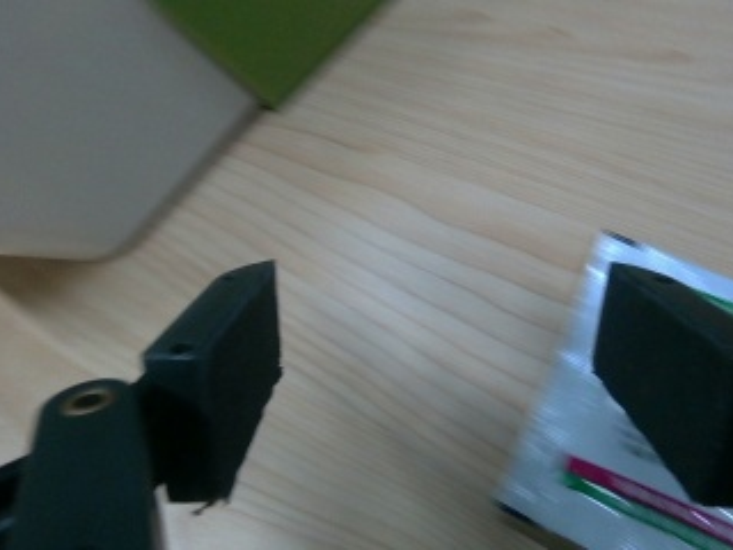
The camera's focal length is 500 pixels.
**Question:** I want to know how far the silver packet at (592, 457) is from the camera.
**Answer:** Approximately 11.4 centimetres

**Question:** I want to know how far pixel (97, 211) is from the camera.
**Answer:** Approximately 16.4 centimetres

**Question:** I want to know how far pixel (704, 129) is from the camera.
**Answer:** Approximately 16.6 centimetres

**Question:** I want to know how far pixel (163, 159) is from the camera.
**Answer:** Approximately 17.8 centimetres

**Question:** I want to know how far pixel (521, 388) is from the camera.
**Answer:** Approximately 13.0 centimetres

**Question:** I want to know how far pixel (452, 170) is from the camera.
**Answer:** Approximately 17.6 centimetres

